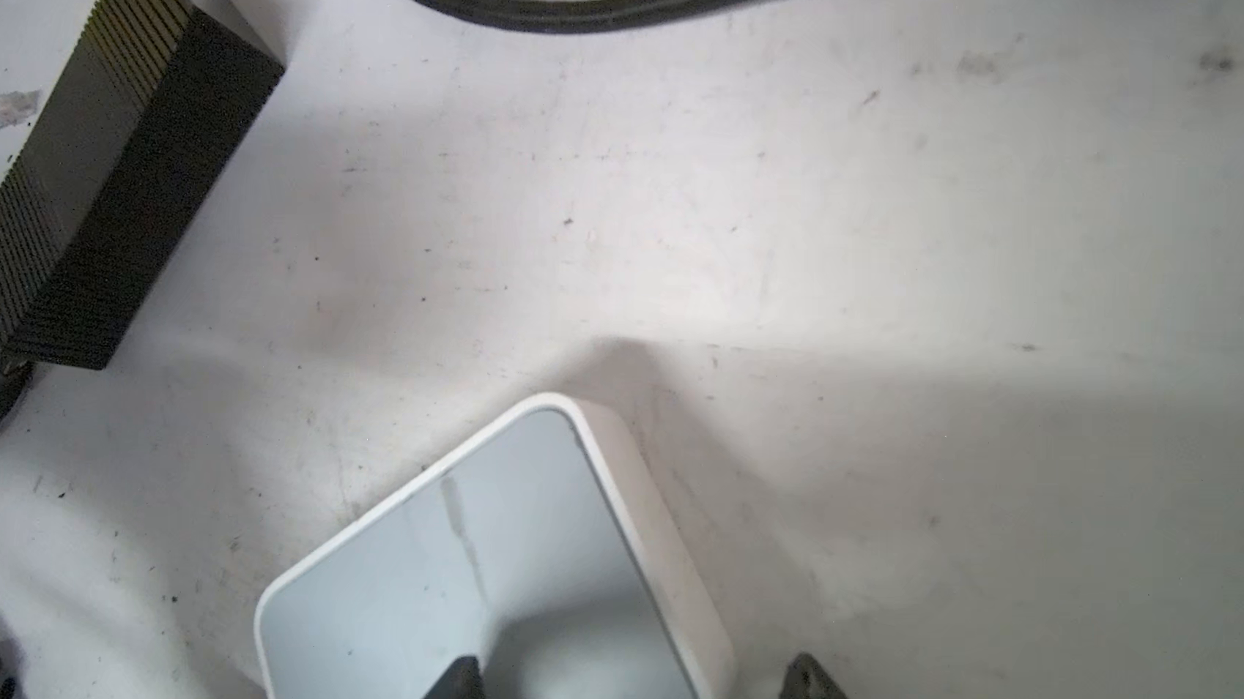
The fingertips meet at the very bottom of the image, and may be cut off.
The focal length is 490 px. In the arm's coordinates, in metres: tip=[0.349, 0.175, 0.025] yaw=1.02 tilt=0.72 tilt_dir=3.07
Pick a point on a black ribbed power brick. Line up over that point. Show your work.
Black ribbed power brick: pixel (170, 75)
Going straight down, the gripper lands at: (631, 681)
Error right in the picture ≈ -0.155 m
Error up in the picture ≈ 0.158 m
Picture right, in the arm's axes = (cos(yaw), sin(yaw)) = (cos(1.02), sin(1.02)) = (0.523, 0.852)
Picture up, in the arm's axes = (-sin(yaw), cos(yaw)) = (-0.852, 0.523)
Move = error right × picture right + error up × picture up = -0.155 × (0.523, 0.852) + 0.158 × (-0.852, 0.523) = (-0.216, -0.049) m
Target = tip + move = (0.349, 0.175) + (-0.216, -0.049) = (0.133, 0.126) m
Distance to move = √((-0.216)² + (-0.049)²) = 0.221 m
Already lined up (within 0.02 m)? 0.221 ≥ 0.02, so no
